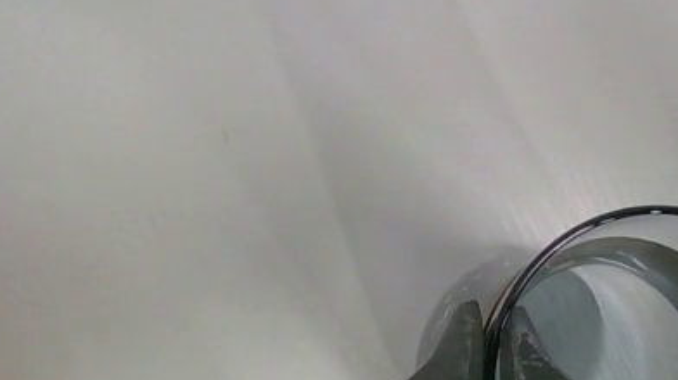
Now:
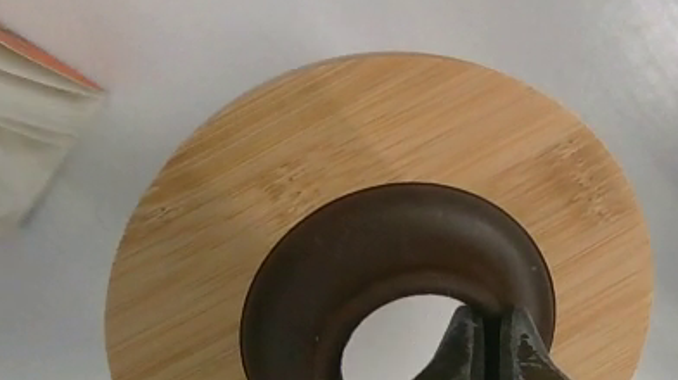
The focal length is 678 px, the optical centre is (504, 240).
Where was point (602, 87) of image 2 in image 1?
out of view
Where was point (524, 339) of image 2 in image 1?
on the gripper
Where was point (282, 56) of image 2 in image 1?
out of view
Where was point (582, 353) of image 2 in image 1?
out of view
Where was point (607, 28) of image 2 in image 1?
out of view
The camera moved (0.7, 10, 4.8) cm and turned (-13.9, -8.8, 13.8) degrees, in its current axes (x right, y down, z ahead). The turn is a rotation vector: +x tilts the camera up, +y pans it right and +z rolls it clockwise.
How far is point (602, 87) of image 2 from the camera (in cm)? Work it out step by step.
In image 1: out of view, so can't triangulate
Estimated depth ≈ 23.0 cm
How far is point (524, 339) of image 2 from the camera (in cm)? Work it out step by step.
In image 1: it moves with the camera, so can't triangulate
Estimated depth ≈ 12.1 cm
